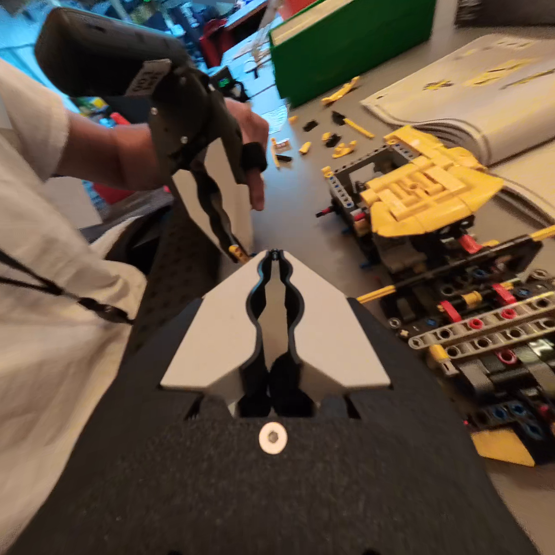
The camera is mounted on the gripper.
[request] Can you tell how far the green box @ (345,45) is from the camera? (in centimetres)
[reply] 40.6
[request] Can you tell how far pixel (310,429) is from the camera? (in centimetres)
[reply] 5.1
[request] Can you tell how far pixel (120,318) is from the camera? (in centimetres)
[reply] 25.5
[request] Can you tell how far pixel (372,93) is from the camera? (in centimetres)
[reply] 38.6
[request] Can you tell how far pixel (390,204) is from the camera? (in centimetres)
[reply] 15.0
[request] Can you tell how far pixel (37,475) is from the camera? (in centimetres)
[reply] 18.7
